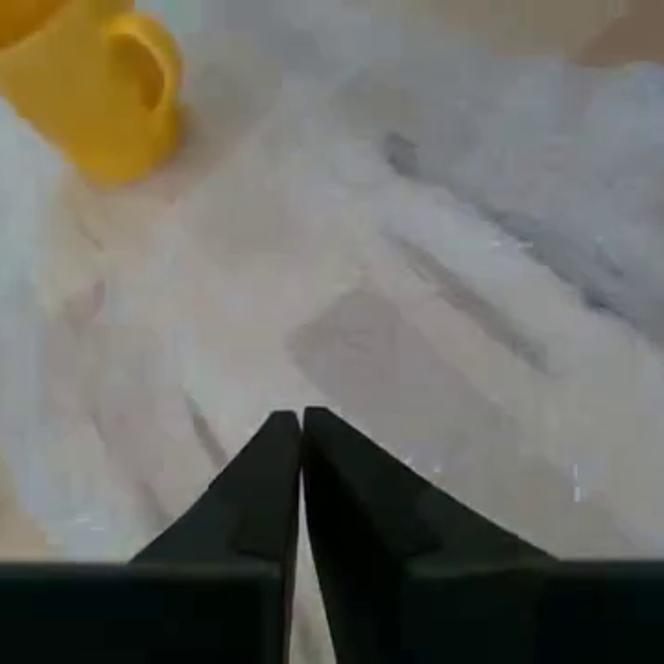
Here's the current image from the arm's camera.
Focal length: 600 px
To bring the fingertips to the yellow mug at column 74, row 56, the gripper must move nine centimetres to the left, eight centimetres up and twenty centimetres forward.
